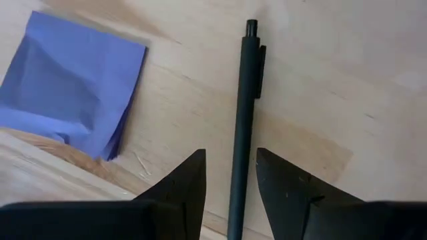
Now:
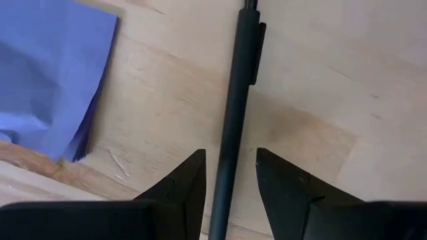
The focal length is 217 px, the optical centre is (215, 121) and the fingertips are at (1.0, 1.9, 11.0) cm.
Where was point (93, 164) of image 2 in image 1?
[122, 163]
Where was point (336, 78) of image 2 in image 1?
[333, 99]
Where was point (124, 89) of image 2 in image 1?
[149, 104]
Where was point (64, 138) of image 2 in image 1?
[101, 141]
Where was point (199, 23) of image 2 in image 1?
[211, 51]
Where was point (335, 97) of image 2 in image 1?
[331, 116]
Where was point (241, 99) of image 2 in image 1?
[247, 109]
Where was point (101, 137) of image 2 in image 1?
[130, 141]
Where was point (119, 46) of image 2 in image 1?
[146, 70]
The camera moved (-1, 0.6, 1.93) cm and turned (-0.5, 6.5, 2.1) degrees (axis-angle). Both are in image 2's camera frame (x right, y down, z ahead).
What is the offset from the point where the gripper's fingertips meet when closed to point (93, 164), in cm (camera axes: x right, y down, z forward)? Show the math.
Match in image 1: (122, 163)
Lens distortion: small
Without the rotation = (122, 163) rotated by (0.5, -6.5, -2.1) degrees = (93, 167)
Shift in y = 167 - 164 = 3 px, too small to triangulate
Estimated depth ~ 11.7 cm
Right of the camera = (x - centre x) * depth / focal length = (93 - 215) * 11.7 / 217 = -6.6 cm
Down from the camera = (y - centre y) * depth / focal length = (164 - 121) * 11.7 / 217 = 2.3 cm
Offset = (right, down, depth) - fingertips = (-6.6, 2.3, 11.7) - (1.0, 1.9, 11.0) = (-7.6, 0.4, 0.7) cm
Between the fingers? no
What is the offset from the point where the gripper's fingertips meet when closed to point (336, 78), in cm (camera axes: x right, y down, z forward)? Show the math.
Match in image 1: (333, 99)
Lens distortion: small
Without the rotation = (333, 99) rotated by (0.5, -6.5, -2.1) degrees = (302, 95)
Shift in x = 302 - 336 = -34 px
Pixels from centre = 302 - 215 = 87 px
Depth = (focal length * move right - pixels from centre * move ahead) / shift = (217 * (-1) - 87 * 1.93) / (-34) = (-217 - 167.91) / (-34) = -384.91 / (-34) = 11.3 cm
Right of the camera = (x - centre x) * depth / focal length = (336 - 215) * 11.3 / 217 = 6.3 cm
Down from the camera = (y - centre y) * depth / focal length = (78 - 121) * 11.3 / 217 = -2.2 cm
Offset = (right, down, depth) - fingertips = (6.3, -2.2, 11.3) - (1.0, 1.9, 11.0) = (5.3, -4.1, 0.3) cm
Between the fingers? no
